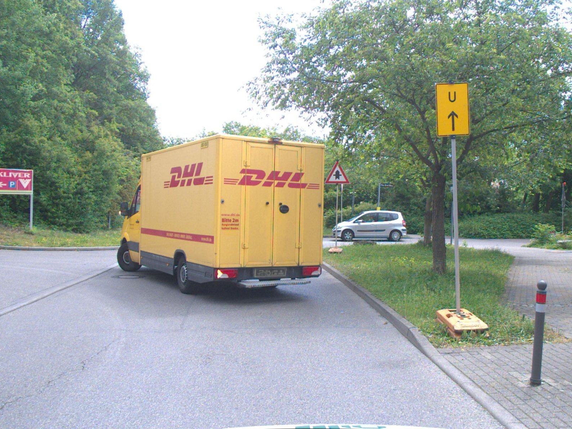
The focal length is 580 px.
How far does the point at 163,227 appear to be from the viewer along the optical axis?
11910 mm

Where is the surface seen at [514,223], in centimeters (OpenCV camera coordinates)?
(1293, 50, 3218)

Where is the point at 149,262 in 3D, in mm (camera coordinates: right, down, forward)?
(-2969, 994, 12763)

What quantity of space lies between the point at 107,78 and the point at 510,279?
924 inches

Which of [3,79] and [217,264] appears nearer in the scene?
[217,264]

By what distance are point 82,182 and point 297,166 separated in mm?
14849

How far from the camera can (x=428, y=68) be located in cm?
937

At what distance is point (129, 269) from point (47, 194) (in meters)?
8.87

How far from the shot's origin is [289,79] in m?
14.3

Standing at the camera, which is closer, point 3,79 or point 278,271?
point 278,271

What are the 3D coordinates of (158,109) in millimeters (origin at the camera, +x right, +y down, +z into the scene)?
(-8118, -6403, 37304)

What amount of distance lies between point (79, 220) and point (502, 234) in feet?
72.3

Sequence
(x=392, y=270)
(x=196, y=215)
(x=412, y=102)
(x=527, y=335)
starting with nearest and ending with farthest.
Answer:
(x=527, y=335), (x=196, y=215), (x=412, y=102), (x=392, y=270)

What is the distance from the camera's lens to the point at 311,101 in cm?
1250

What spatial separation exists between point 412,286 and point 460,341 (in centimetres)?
337

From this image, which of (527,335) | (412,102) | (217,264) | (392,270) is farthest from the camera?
(392,270)

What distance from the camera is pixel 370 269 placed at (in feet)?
45.3

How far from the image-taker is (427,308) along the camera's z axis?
8.00 m

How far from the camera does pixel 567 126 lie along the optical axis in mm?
10732

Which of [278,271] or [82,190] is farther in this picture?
[82,190]

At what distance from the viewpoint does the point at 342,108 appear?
1305cm

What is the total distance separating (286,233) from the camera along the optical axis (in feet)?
32.2

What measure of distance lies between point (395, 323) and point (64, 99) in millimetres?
20528
